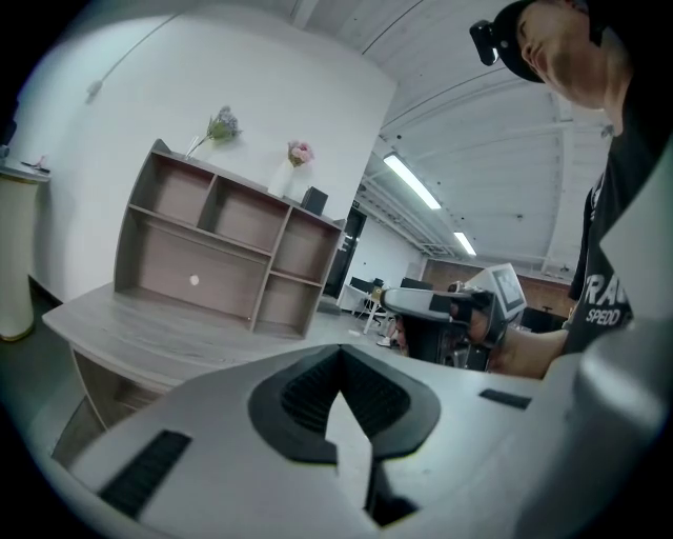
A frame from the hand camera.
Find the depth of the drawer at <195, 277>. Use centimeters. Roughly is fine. 53
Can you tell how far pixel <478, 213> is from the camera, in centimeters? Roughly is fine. 223
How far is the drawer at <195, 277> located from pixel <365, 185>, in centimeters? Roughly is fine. 287
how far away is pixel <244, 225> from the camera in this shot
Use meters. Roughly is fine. 0.60
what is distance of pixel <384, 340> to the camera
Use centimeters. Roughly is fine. 273
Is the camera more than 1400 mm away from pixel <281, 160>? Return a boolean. false
